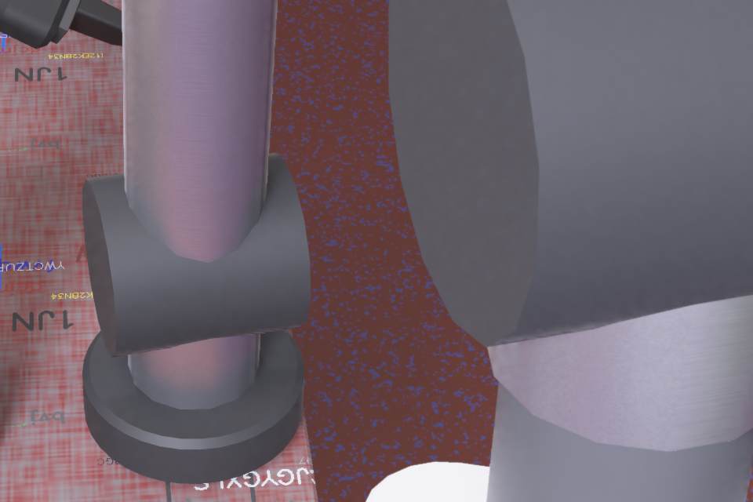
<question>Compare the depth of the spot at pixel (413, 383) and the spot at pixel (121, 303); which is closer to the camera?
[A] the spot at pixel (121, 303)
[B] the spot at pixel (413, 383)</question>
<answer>[A]</answer>
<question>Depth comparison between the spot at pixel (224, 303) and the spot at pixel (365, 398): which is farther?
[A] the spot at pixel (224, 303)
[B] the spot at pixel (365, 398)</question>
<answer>[B]</answer>
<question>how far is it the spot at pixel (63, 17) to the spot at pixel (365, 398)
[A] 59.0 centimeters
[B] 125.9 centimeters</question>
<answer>[B]</answer>
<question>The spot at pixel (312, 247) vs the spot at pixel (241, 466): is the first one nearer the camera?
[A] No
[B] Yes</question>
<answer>[A]</answer>
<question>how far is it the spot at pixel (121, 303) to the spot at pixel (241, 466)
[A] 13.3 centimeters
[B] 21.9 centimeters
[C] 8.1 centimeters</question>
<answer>[A]</answer>
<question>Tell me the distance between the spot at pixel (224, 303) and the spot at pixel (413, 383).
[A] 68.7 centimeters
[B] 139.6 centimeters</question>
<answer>[B]</answer>
